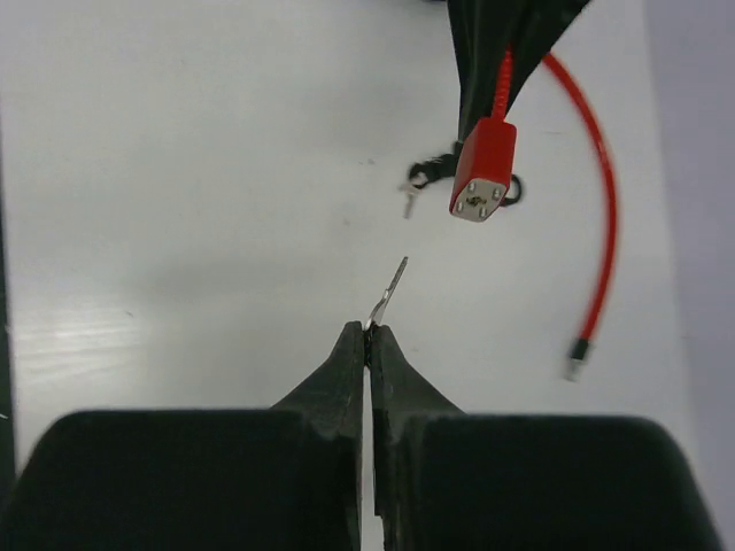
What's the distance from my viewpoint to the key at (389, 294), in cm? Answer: 39.3 cm
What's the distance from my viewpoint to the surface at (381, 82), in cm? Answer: 41.2 cm
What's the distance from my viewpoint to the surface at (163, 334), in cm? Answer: 32.0 cm
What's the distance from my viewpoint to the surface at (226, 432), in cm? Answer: 3.4 cm
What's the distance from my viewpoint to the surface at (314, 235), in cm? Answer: 37.3 cm
